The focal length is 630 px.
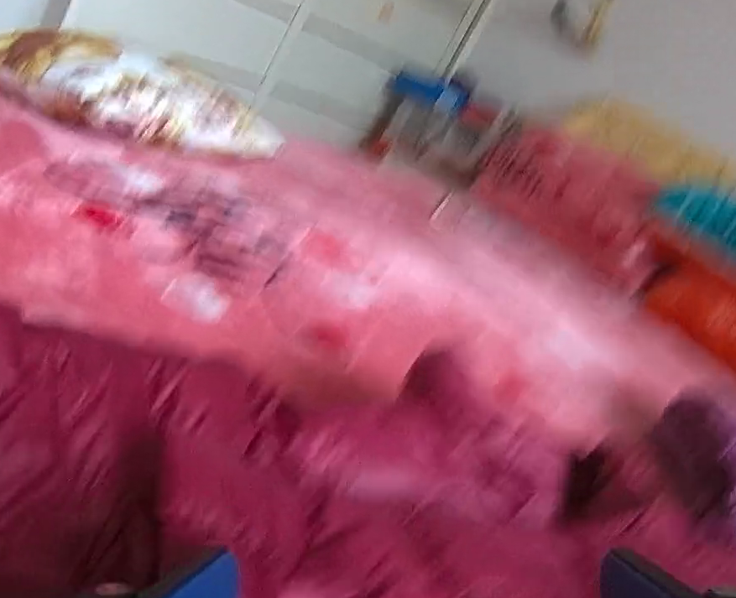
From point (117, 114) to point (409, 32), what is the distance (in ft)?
6.839

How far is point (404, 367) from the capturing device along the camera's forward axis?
434 mm

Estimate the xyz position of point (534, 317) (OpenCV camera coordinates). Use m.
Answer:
(0.210, 0.021, 0.775)

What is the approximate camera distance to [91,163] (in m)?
0.544

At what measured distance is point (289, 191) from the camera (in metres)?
0.781

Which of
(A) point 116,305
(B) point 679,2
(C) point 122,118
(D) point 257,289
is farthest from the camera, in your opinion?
(B) point 679,2

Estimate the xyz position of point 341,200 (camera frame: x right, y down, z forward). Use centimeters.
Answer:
(-3.9, -14.0, 87.1)

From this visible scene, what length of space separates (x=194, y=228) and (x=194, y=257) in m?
0.062

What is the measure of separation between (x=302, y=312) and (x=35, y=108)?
440 mm

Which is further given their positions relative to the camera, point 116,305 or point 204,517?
point 116,305

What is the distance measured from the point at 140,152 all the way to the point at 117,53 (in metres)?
0.131

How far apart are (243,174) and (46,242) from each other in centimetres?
41.9

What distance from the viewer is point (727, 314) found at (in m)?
1.145

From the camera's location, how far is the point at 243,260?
0.483m

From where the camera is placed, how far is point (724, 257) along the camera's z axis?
114.9 cm

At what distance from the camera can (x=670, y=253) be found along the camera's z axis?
130.4cm

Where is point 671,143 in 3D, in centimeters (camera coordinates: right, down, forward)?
(95.1, -53.4, 179.4)

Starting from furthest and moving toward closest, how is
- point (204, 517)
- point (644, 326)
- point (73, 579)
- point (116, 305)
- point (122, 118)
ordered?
point (644, 326) → point (122, 118) → point (116, 305) → point (204, 517) → point (73, 579)

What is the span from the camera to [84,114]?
595 mm

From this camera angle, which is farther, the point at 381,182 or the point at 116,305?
the point at 381,182

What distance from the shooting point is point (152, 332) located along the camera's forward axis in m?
0.327

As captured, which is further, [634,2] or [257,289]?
[634,2]

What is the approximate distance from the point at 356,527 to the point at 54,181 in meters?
0.414
